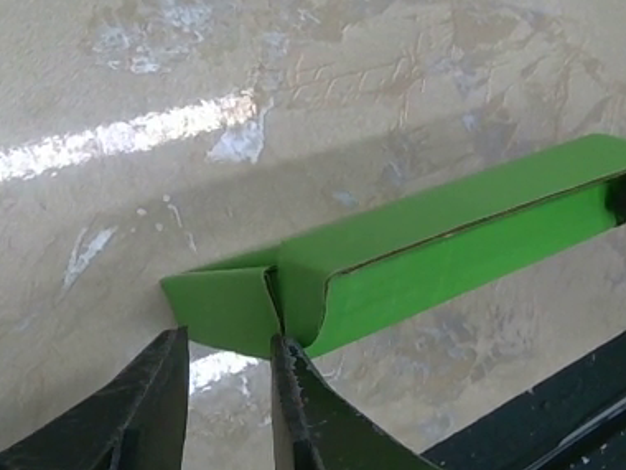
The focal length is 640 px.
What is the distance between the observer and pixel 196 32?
9.10 inches

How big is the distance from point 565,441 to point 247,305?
0.689ft

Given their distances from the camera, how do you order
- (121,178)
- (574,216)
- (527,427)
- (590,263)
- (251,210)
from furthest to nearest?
(590,263), (527,427), (251,210), (121,178), (574,216)

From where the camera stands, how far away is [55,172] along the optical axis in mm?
203

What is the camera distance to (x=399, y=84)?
0.900 feet

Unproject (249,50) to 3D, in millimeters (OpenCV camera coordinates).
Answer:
(-24, -69, 241)

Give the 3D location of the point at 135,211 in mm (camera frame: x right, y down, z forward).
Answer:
(-60, -8, 215)

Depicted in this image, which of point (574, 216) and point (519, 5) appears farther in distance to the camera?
point (519, 5)

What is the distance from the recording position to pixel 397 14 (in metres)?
0.277

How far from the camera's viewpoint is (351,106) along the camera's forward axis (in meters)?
0.261

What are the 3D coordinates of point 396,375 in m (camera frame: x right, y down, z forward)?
(0.033, 0.056, 0.261)

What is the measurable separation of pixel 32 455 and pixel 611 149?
18.3cm

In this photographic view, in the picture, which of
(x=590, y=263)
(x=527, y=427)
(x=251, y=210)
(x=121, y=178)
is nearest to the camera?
(x=121, y=178)

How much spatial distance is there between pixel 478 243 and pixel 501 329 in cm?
13.9

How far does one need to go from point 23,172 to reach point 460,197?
0.133 meters

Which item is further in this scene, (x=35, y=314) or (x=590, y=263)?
(x=590, y=263)

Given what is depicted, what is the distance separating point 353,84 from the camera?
0.862 ft

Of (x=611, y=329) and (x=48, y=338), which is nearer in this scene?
(x=48, y=338)

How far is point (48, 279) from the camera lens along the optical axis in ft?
0.653

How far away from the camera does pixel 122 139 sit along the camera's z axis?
21.5 cm

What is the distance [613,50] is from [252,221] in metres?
0.227

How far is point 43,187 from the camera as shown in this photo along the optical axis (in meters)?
0.201

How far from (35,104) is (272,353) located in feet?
0.417
